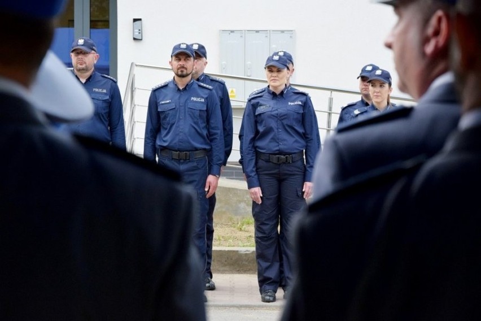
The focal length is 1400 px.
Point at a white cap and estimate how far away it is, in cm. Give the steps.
Location: (60, 92)
Endpoints: (40, 65), (81, 120)
Size in pixels = sqrt((81 - 40)**2 + (120 - 65)**2) = 69 px
Real size ~ 21.7 cm
Depth = focal length * real size / size in pixels = 1400 * 21.7 / 69 = 440.3 cm
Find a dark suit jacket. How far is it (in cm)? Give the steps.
Location: (387, 139)
Endpoints: (313, 176), (458, 104)
Size in pixels = sqrt((458 - 313)**2 + (176 - 104)**2) = 162 px
Real size ~ 53.9 cm
Depth = focal length * real size / size in pixels = 1400 * 53.9 / 162 = 465.8 cm
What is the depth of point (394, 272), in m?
4.294
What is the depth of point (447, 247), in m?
4.276
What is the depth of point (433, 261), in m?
4.281
